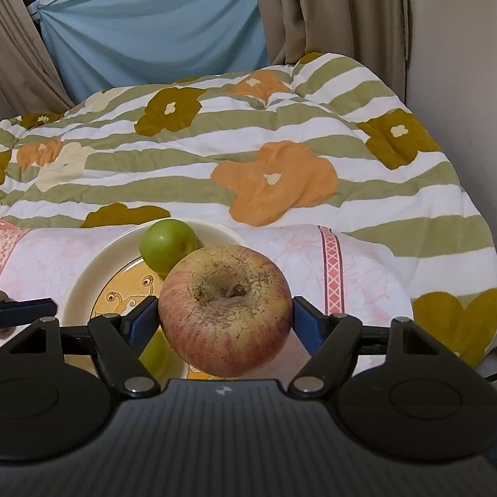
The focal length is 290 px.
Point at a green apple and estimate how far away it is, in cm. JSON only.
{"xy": [168, 240], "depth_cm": 25.3}
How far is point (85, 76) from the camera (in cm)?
132.7
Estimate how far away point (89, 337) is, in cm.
8.2
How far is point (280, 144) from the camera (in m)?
0.68
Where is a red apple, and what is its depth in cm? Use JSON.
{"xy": [226, 307], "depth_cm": 11.4}
